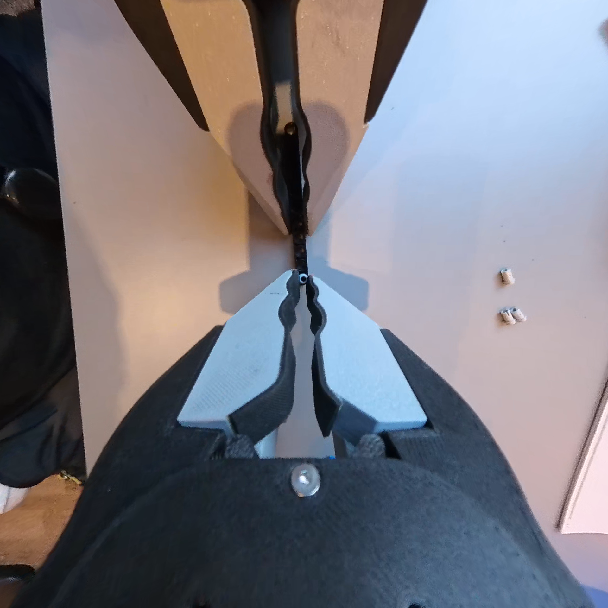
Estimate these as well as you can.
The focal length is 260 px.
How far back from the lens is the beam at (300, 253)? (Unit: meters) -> 0.152
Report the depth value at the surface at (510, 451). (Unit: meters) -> 0.194
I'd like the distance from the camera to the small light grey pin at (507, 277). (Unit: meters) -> 0.163
